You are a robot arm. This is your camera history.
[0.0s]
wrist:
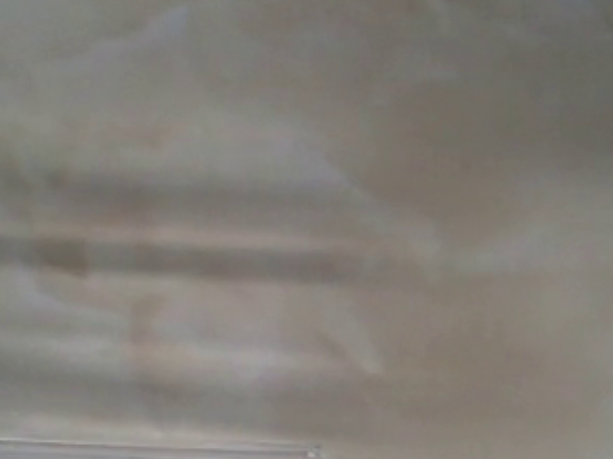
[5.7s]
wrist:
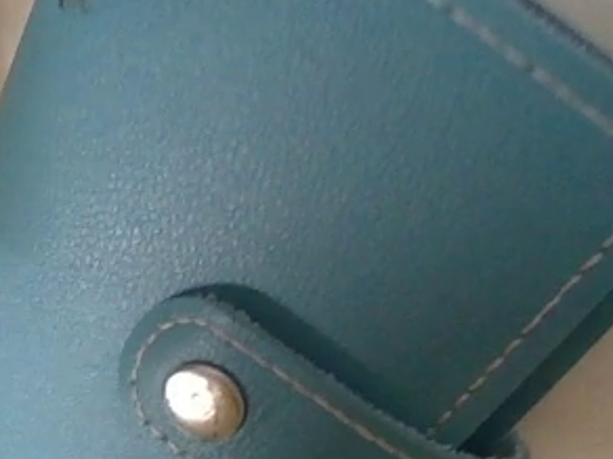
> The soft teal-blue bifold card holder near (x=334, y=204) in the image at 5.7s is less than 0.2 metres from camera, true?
yes
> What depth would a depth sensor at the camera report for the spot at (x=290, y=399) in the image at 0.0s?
0.183 metres
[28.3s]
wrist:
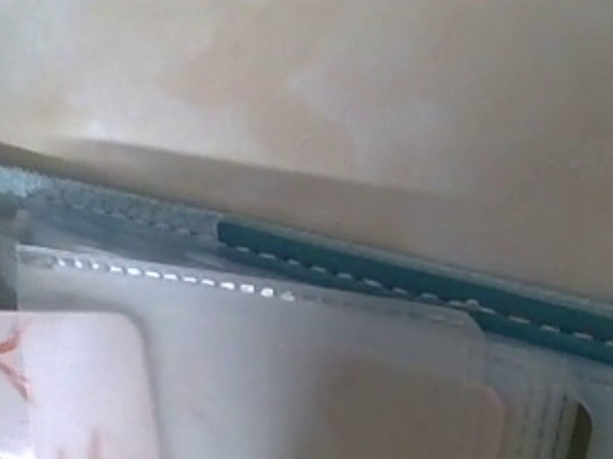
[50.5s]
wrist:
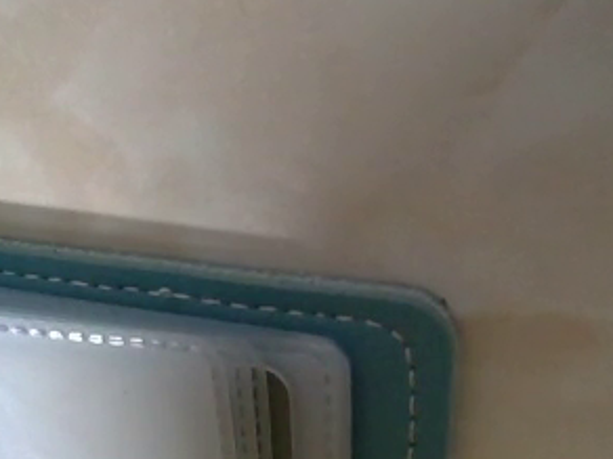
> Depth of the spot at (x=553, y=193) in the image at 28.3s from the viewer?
0.078 metres
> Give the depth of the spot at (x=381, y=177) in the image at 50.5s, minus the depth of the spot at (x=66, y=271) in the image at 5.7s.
-0.026 metres
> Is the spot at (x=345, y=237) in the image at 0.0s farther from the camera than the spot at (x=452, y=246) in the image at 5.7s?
yes
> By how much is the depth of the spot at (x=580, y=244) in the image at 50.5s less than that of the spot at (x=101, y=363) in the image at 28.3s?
0.021 metres
